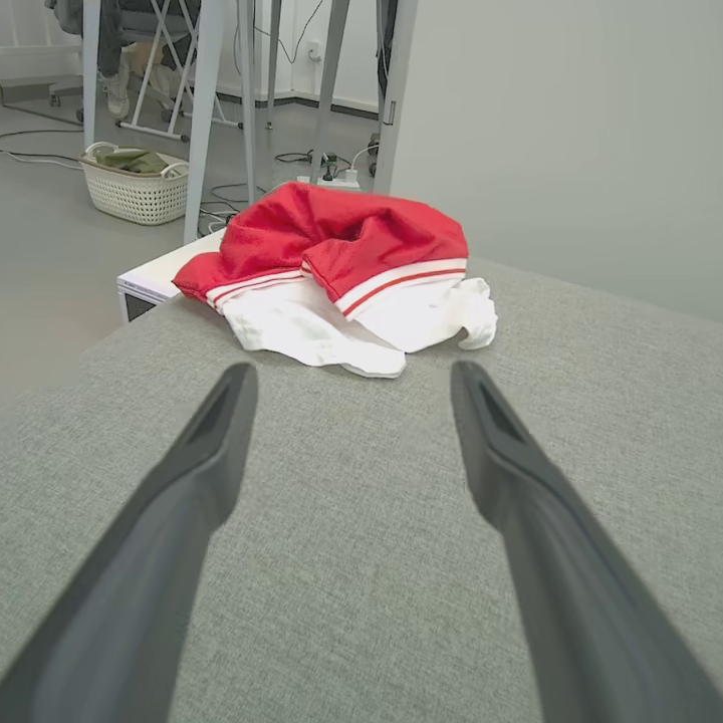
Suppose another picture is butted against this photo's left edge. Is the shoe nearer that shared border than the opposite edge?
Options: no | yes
yes
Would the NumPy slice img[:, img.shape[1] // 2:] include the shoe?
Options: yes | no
no
